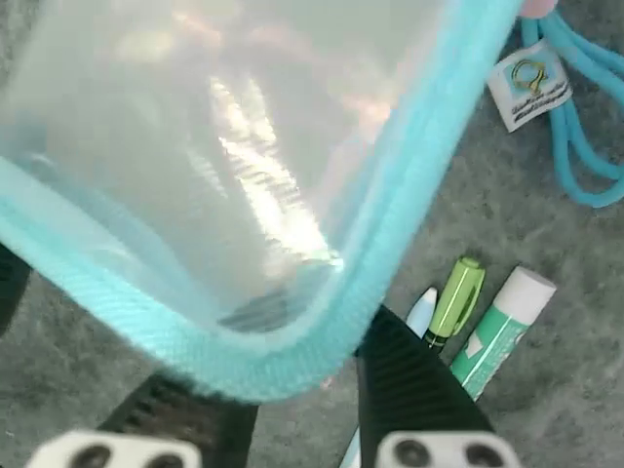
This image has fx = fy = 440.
**Question:** What's the length of the vector from the pale blue pen @ (420, 312) to the green pen @ (456, 300)? No need to be exact.
**Answer:** 2 centimetres.

**Question:** In this picture, how far from the camera is the white tag @ (529, 86)? No need to be exact.
**Answer:** 19 centimetres.

**Question:** Distance between the white tag @ (529, 86) and the green glue stick @ (502, 331) please
No need to be exact.
**Answer:** 11 centimetres.

**Question:** Is the green pen @ (456, 300) more in the foreground than the surface at (411, 366)? Return a boolean.
**Answer:** False

**Question:** In this picture, how far from the camera is the pale blue pen @ (420, 312)? No need to be exact.
**Answer:** 22 centimetres.

**Question:** The surface at (495, 168) to the surface at (411, 366), how far? No need to be exact.
**Answer:** 13 centimetres.

**Question:** Tell me the distance from the viewpoint to the surface at (495, 168). No need to be exact.
**Answer:** 20 centimetres.

**Question:** i need the depth for the surface at (430, 257)
No need to be exact.
**Answer:** 22 centimetres.

